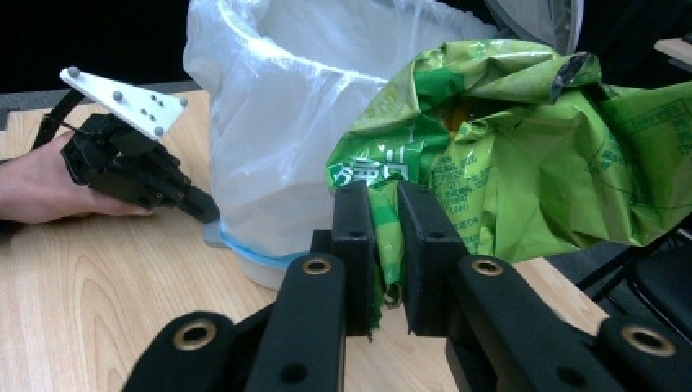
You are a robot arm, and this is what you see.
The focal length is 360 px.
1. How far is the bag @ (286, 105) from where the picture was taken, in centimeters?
18.5 centimeters.
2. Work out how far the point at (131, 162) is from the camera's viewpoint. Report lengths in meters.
0.300 meters.
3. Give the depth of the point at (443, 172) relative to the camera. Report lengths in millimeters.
114 millimeters.
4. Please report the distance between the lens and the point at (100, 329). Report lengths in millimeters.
289 millimeters.
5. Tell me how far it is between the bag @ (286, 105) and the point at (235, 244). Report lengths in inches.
6.3 inches.
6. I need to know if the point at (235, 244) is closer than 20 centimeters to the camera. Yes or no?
No.
